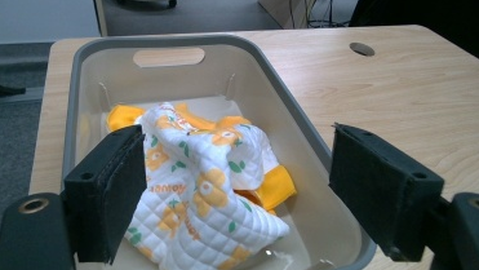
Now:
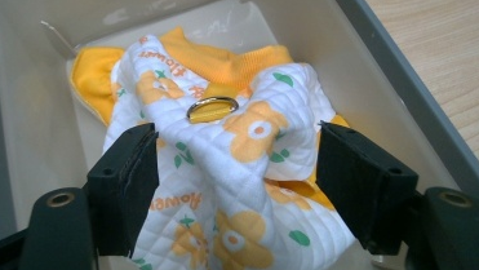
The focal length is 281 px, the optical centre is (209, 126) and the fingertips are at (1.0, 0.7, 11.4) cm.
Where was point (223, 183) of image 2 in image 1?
[205, 155]
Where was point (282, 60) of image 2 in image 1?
[246, 122]
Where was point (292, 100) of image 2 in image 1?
[248, 133]
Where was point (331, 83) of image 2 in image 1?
[277, 147]
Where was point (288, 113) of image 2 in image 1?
[244, 134]
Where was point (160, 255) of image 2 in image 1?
[149, 228]
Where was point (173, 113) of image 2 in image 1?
[178, 133]
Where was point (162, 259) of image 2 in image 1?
[149, 231]
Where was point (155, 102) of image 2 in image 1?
[167, 128]
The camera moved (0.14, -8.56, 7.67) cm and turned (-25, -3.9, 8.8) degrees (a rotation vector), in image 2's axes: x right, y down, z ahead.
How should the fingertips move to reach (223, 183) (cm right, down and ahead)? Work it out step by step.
Same point in image 1: (205, 155)
Lens distortion: small
Without the rotation = (205, 155) rotated by (25, 3.9, -8.8) degrees = (220, 28)
Parallax in y = 28 − 183 = -155 px
Pixels from centre = 28 − 126 = -98 px
Depth = (focal length × move down − pixels from centre × move ahead) / parallax = (281 × (-8.56) − (-98) × 7.67) / (-155) = (-2405.36 − (-751.66)) / (-155) = -1653.7 / (-155) = 10.7 cm
Right of the camera = (x − centre x) × depth / focal length = (223 − 209) × 10.7 / 281 = 0.5 cm
Down from the camera = (y − centre y) × depth / focal length = (183 − 126) × 10.7 / 281 = 2.2 cm
Offset = (right, down, depth) − fingertips = (0.5, 2.2, 10.7) − (1.0, 0.7, 11.4) = (-0.5, 1.5, -0.7) cm
Between the fingers? maybe
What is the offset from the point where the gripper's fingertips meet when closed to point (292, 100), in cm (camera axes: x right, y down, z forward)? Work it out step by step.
Same point in image 1: (248, 133)
Lens distortion: small
Without the rotation = (248, 133) rotated by (25, 3.9, -8.8) degrees = (263, -6)
Parallax in y = -6 − 100 = -106 px
Pixels from centre = -6 − 126 = -132 px
Depth = (focal length × move down − pixels from centre × move ahead) / parallax = (281 × (-8.56) − (-132) × 7.67) / (-106) = (-2405.36 − (-1012.44)) / (-106) = -1392.92 / (-106) = 13.1 cm
Right of the camera = (x − centre x) × depth / focal length = (292 − 209) × 13.1 / 281 = 3.9 cm
Down from the camera = (y − centre y) × depth / focal length = (100 − 126) × 13.1 / 281 = -1.2 cm
Offset = (right, down, depth) − fingertips = (3.9, -1.2, 13.1) − (1.0, 0.7, 11.4) = (2.9, -1.9, 1.7) cm
Between the fingers? no
